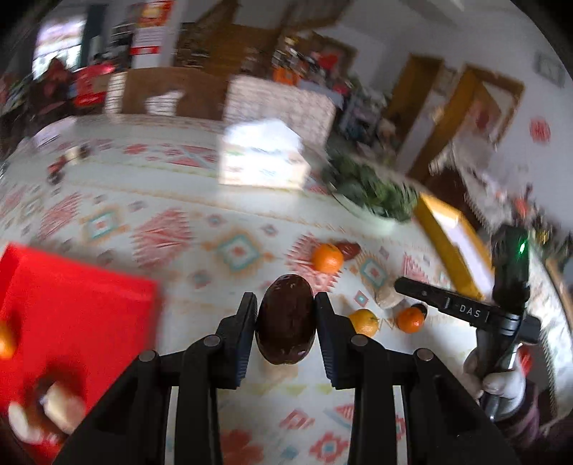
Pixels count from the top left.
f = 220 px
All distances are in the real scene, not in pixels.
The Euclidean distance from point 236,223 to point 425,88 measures 364.5cm.
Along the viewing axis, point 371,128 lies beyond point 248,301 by 326.8cm.
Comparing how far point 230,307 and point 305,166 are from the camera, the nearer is point 230,307.
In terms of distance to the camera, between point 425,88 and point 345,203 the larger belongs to point 425,88.
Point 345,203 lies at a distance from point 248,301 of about 31.1cm.
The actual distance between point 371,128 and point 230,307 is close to 412.5cm.
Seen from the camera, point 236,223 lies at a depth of 27.8cm.
